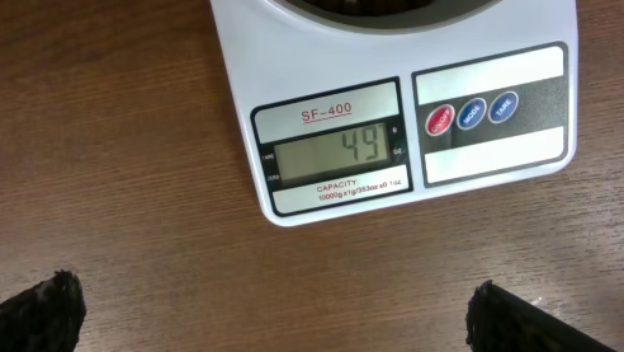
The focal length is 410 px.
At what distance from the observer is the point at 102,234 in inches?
8.56

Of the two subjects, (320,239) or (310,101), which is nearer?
(310,101)

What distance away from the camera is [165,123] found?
20.6 cm

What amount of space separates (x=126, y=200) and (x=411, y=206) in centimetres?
15.1

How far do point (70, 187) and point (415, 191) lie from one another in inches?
7.02

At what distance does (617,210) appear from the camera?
22.6 centimetres

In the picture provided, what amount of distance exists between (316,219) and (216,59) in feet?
0.306

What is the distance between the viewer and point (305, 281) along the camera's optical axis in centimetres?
22.8

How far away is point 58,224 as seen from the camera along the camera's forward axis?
21.5cm

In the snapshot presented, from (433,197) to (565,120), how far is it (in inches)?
2.73

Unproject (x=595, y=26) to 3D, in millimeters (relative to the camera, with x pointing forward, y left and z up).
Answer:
(204, -137, 73)

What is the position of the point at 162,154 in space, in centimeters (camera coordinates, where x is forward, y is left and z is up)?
(20.9, 7.8, 1.1)

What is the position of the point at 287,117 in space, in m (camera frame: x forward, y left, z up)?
(0.186, 0.012, 0.027)

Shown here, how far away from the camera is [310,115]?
18.7 centimetres

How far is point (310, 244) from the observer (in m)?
0.224

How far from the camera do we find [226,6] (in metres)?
0.170

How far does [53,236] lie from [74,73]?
0.090 m

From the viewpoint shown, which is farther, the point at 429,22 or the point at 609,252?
the point at 609,252

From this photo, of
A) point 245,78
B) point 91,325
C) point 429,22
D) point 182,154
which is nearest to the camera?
point 429,22

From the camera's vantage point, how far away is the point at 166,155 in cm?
20.9

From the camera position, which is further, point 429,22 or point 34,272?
point 34,272

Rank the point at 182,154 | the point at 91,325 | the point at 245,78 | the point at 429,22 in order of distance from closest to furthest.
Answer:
the point at 429,22
the point at 245,78
the point at 182,154
the point at 91,325

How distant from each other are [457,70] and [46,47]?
7.81 inches
